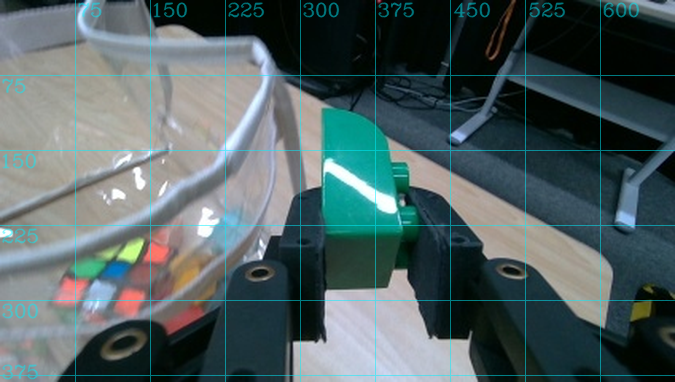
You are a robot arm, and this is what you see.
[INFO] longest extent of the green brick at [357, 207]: 0.055m
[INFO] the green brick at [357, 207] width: 0.019m
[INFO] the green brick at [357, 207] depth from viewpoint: 0.088m
